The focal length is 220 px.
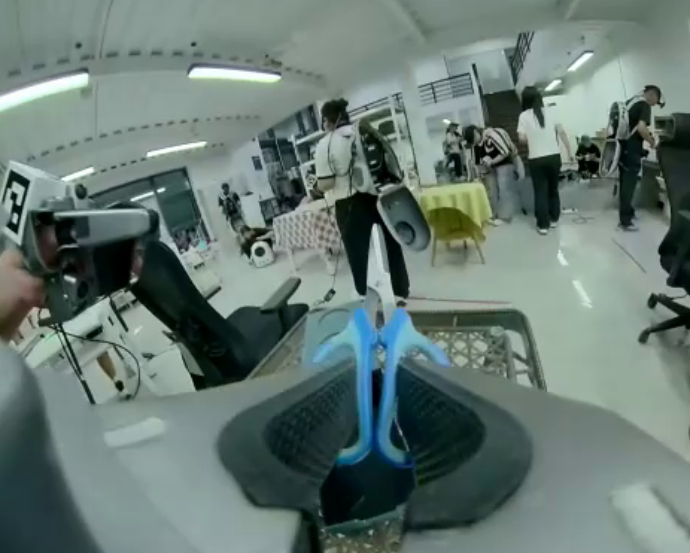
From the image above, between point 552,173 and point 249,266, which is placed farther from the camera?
point 249,266

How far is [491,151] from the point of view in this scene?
204.2cm

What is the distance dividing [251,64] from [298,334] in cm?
342.4

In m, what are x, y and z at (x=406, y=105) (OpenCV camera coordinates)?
(0.852, -2.556, 2.696)

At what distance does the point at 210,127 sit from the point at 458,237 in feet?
16.069

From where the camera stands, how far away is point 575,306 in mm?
1024

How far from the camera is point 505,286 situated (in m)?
1.473

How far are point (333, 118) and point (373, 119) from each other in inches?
83.96

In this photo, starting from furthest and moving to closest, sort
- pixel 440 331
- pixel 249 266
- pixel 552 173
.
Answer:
pixel 249 266, pixel 552 173, pixel 440 331

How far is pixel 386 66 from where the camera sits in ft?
8.327

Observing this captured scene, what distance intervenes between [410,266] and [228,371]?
6.217ft

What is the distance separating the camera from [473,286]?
1618mm

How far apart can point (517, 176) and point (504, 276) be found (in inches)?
65.34

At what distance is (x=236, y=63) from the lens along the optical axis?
1.985 meters

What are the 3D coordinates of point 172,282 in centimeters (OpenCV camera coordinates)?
(-51.2, 2.8, 60.0)

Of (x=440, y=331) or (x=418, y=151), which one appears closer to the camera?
(x=440, y=331)

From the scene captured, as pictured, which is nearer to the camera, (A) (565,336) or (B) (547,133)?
(A) (565,336)

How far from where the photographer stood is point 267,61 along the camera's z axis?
215.8 centimetres

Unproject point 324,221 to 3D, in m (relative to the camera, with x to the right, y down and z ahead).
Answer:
(-0.245, -0.621, 2.507)

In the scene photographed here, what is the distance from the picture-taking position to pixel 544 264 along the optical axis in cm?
148.4

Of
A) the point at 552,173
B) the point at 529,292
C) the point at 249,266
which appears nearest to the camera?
the point at 529,292

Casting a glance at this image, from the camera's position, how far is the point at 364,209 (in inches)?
56.13

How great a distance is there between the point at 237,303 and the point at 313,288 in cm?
110.2
